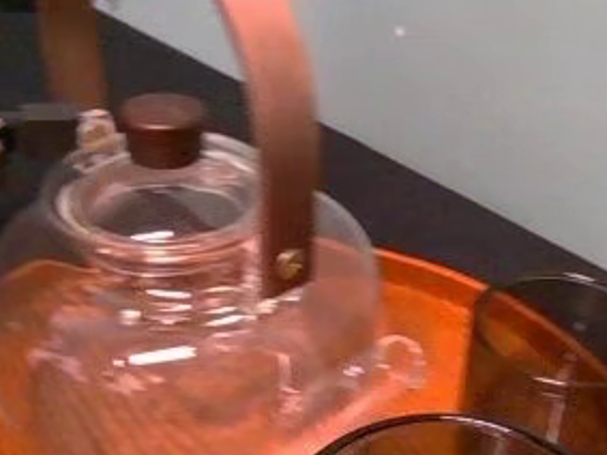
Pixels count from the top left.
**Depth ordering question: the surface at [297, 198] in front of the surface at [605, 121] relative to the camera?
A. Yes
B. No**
A.

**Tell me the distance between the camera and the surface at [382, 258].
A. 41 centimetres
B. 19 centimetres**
A.

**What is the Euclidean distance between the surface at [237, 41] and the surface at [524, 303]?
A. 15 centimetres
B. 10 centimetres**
A.

